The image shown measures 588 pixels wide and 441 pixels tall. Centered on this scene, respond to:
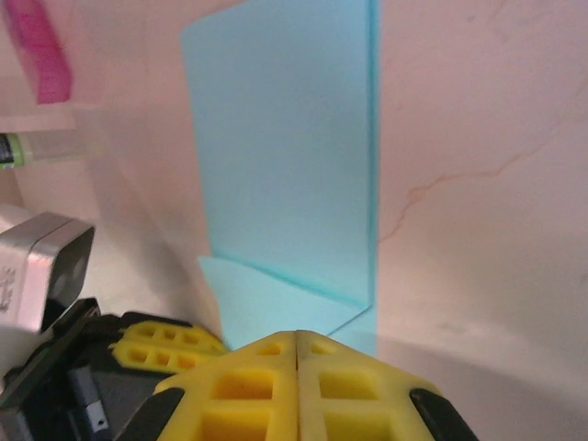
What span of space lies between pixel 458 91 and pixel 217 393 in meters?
0.085

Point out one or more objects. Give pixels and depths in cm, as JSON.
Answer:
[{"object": "pink block", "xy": [41, 50], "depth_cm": 27.1}]

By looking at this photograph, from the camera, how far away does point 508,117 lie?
0.080m

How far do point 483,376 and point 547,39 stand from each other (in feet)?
0.276

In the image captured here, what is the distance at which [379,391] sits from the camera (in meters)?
0.066

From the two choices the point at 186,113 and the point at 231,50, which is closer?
the point at 231,50

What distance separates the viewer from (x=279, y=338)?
3.35 inches

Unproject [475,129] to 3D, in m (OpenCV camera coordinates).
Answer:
(0.044, -0.022, 0.085)

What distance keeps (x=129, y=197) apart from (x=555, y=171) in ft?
0.811

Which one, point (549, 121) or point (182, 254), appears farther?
point (182, 254)

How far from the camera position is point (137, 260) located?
0.273m

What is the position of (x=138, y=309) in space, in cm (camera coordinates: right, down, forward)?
(-12.9, 7.5, 30.2)

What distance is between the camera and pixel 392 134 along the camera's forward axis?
0.331 ft

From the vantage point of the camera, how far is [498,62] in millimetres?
79

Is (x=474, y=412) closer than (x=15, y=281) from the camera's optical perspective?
Yes

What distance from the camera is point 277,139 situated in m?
0.134

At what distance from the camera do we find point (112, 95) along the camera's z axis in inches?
9.11
